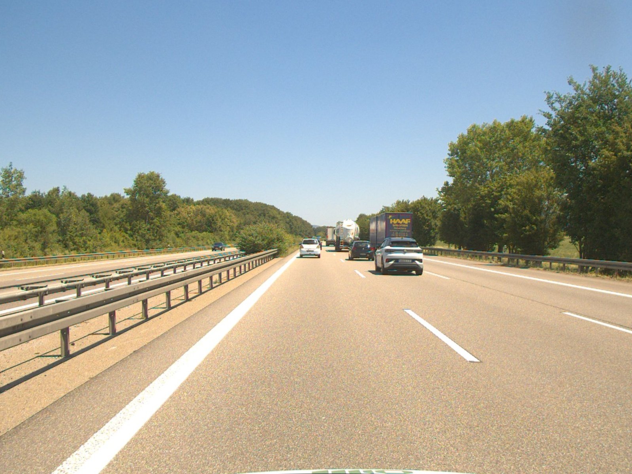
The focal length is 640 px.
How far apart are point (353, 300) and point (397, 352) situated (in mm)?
7359

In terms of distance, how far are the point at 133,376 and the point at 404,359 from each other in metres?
3.31

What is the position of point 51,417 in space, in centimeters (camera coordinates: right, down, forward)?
(-224, 145, 546)

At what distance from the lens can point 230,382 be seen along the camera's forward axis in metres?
6.72

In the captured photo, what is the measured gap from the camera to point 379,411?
224 inches

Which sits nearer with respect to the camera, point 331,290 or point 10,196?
point 331,290

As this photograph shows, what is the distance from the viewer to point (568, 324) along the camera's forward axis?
11.7 meters

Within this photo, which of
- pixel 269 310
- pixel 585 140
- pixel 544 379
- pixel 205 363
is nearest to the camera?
pixel 544 379

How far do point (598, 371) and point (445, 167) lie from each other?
206ft

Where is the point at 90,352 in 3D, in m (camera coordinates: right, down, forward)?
(-3.08, 1.50, 8.79)

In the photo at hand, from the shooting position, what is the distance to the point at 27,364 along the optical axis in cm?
804

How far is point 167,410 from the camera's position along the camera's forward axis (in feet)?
19.1

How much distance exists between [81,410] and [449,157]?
224 feet

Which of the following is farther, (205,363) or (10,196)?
(10,196)

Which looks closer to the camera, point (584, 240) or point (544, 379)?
point (544, 379)

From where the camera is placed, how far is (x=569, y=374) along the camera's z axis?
7.32 metres

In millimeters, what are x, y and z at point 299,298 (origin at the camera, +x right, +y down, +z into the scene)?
(-437, 1516, 16534)

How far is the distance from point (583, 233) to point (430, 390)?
37438 millimetres

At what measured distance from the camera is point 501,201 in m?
62.1

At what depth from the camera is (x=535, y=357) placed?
841cm

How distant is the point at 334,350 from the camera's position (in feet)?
28.9

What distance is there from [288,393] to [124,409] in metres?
1.56

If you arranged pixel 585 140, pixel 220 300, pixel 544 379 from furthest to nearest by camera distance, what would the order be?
pixel 585 140
pixel 220 300
pixel 544 379
